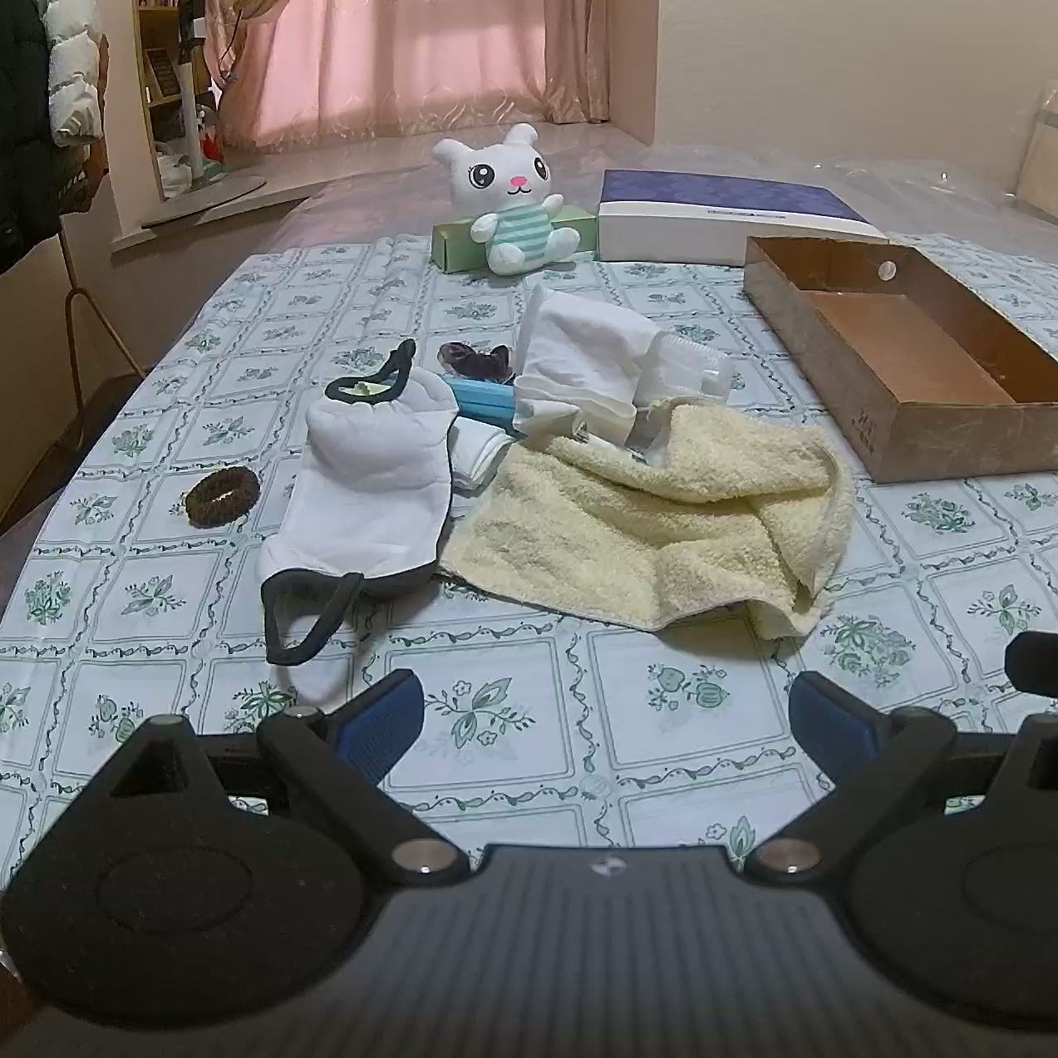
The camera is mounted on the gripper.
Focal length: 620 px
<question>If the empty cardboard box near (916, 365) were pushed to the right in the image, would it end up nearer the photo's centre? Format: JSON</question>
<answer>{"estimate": "no"}</answer>
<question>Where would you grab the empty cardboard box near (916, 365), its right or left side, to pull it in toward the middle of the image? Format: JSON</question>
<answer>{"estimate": "left"}</answer>
